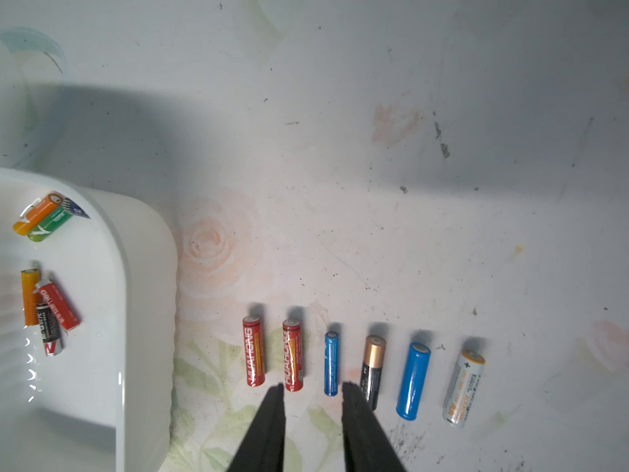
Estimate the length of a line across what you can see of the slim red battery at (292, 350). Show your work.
Real span ≈ 5.0 cm
Edge pixels: (292, 318), (294, 391)
Apparent span = √((294 − 292)² + (391 − 318)²) = 73 px
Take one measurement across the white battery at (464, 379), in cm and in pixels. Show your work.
Real span ≈ 5.0 cm
Edge pixels: (451, 423), (474, 352)
Apparent span = √((474 − 451)² + (423 − 352)²) = 75 px
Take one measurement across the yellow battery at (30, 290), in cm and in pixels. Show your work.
Real span ≈ 4.4 cm
Edge pixels: (30, 269), (32, 325)
Apparent span = √((32 − 30)² + (325 − 269)²) = 56 px
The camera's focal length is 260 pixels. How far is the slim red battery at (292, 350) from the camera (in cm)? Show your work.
Depth = focal length × real span ÷ apparent span = 260 × 5.0 ÷ 73 = 17.8 cm
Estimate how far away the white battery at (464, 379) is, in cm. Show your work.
Depth = focal length × real span ÷ apparent span = 260 × 5.0 ÷ 75 = 17.3 cm
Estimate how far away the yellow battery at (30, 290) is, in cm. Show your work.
Depth = focal length × real span ÷ apparent span = 260 × 4.4 ÷ 56 = 20.4 cm
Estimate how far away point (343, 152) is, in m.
0.176
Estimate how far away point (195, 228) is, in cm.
19.8
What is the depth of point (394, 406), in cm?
19.8
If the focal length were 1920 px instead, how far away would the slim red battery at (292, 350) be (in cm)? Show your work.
Depth = focal length × real span ÷ apparent span = 1920 × 5.0 ÷ 73 = 131.5 cm
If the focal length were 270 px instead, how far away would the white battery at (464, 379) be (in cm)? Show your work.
Depth = focal length × real span ÷ apparent span = 270 × 5.0 ÷ 75 = 18.0 cm
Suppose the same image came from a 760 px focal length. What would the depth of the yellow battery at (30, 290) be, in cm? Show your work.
Depth = focal length × real span ÷ apparent span = 760 × 4.4 ÷ 56 = 59.7 cm
